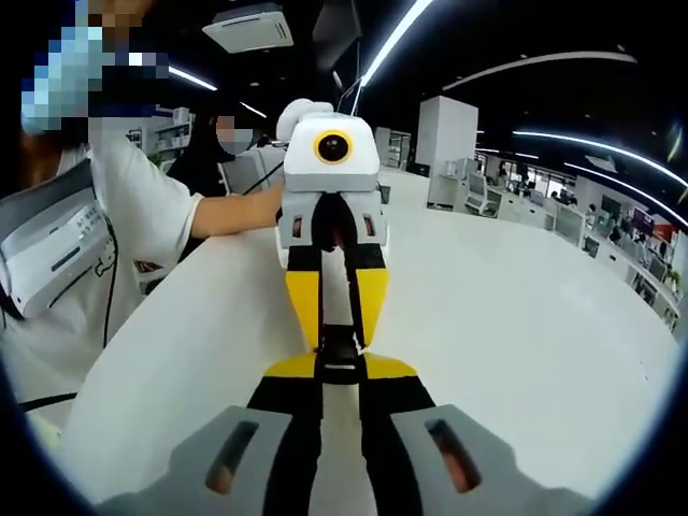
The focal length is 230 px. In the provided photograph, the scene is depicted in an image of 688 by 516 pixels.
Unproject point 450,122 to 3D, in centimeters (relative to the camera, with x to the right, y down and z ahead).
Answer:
(232.9, -293.6, 386.4)

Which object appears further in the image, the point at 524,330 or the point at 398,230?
the point at 398,230

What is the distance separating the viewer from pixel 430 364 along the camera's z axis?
0.510 ft

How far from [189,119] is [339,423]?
19.668 ft

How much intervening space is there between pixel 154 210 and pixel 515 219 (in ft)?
10.029

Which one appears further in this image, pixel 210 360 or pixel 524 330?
pixel 524 330

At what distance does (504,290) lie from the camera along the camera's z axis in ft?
0.854

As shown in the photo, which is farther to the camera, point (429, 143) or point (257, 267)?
point (429, 143)

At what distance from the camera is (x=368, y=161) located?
7.06 inches

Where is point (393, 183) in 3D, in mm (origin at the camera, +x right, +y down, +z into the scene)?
(473, -694, 2005)

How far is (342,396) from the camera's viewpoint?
0.130m

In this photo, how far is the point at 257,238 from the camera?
0.364 metres

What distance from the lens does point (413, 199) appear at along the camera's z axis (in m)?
2.055

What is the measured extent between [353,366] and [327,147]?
0.160m

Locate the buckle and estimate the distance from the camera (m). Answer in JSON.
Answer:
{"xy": [340, 363], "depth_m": 0.122}

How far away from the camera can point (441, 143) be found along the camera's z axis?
13.325 ft

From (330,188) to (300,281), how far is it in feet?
0.304

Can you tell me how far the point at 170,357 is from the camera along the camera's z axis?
0.424 feet

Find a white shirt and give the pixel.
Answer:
[138,204]
